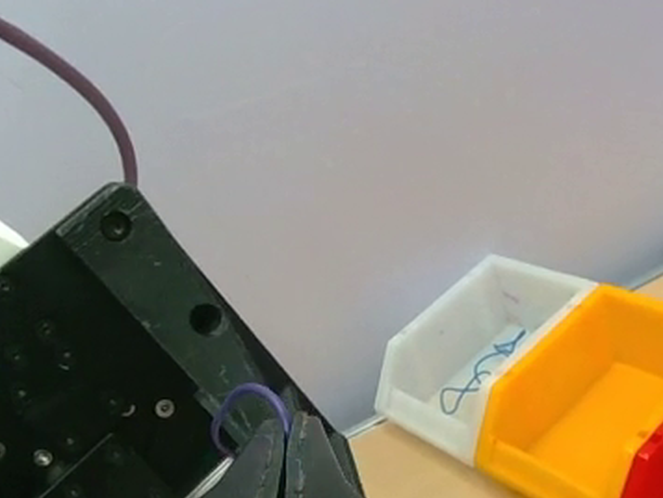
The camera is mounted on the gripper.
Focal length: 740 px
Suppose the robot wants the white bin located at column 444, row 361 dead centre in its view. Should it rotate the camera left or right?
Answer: right
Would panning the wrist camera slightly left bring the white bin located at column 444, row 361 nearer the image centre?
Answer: no
